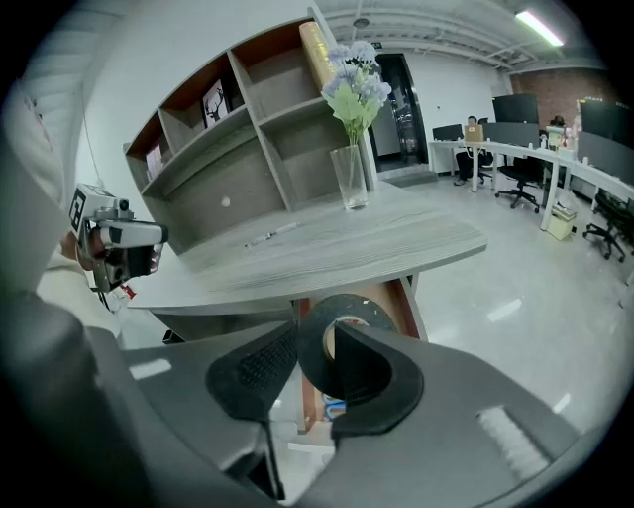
[INFO] the spot at pixel [321, 235] z-depth: 265 mm
[INFO] the open drawer at [404, 297]–the black tape roll at [358, 306] distance: 147 mm
[INFO] the black tape roll at [358, 306] vs the open drawer at [404, 297] nearer: The black tape roll
[INFO] Euclidean the spot at pixel [321, 235]–the spot at pixel [434, 171]: 3574 mm
[INFO] the spot at pixel [332, 226] depth value: 284 mm
[INFO] depth reading for the spot at pixel [314, 281]: 176 mm
[INFO] how much farther the spot at pixel [434, 171] is than the spot at pixel [246, 283]: 2187 mm
[INFO] the spot at pixel [266, 353] depth (from camera): 66 mm
